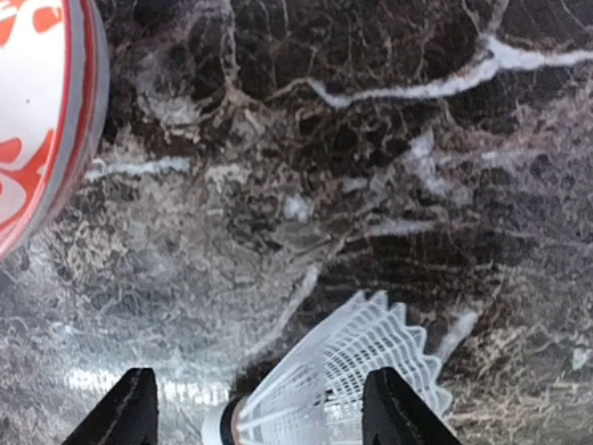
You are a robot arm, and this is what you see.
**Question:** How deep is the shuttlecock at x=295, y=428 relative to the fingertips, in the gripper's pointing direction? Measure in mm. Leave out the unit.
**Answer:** 17

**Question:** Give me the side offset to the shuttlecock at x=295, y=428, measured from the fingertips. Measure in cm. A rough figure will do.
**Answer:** right: 1

